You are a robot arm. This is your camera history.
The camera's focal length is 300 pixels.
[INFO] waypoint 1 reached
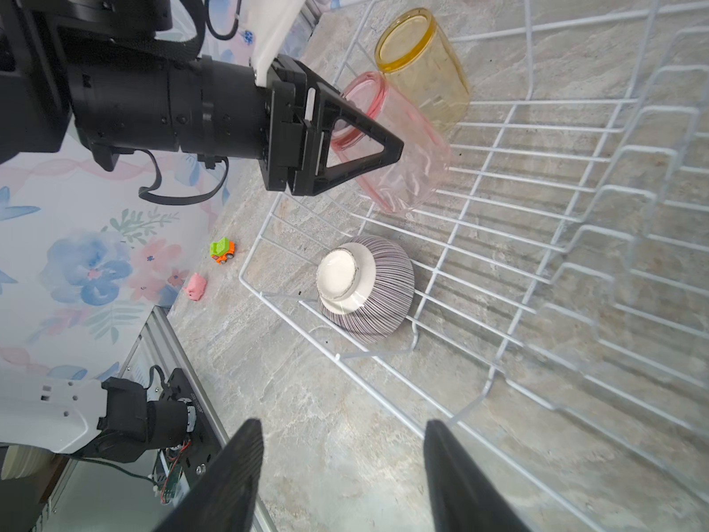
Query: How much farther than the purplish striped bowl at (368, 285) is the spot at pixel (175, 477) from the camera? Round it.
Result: Approx. 16 cm.
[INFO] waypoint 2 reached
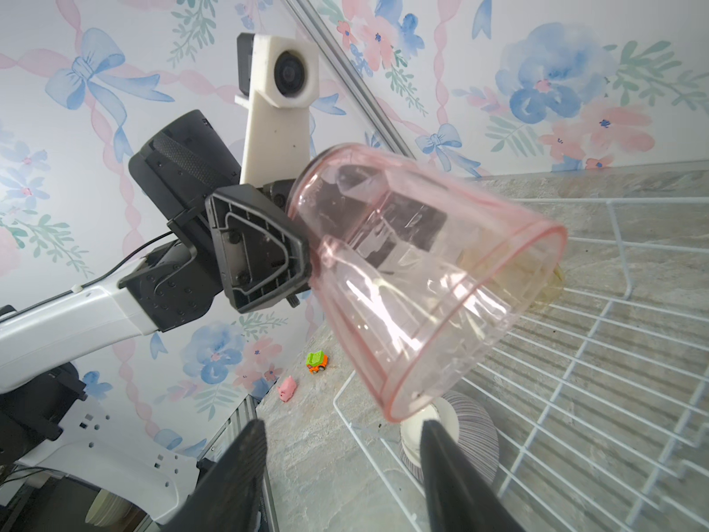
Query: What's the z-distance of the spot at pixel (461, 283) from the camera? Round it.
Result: Approx. 8 cm.
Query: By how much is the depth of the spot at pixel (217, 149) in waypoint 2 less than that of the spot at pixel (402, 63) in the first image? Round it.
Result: 5 cm.
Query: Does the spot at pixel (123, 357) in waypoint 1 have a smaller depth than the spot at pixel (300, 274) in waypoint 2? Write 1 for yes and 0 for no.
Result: 0
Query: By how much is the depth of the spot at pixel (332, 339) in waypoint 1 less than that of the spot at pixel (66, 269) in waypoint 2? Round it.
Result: 18 cm.
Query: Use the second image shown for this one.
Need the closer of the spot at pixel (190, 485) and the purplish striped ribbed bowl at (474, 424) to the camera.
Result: The purplish striped ribbed bowl at (474, 424).
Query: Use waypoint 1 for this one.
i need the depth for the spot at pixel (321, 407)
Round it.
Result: Approx. 35 cm.
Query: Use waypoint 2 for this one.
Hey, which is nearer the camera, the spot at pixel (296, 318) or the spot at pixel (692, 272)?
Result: The spot at pixel (692, 272).
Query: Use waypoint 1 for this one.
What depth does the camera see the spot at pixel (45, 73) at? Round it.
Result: Approx. 15 cm.
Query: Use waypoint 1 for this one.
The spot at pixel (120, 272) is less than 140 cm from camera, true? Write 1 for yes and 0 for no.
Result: 1
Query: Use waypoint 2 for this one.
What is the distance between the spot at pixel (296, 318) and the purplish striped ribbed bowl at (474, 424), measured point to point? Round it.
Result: Approx. 55 cm.
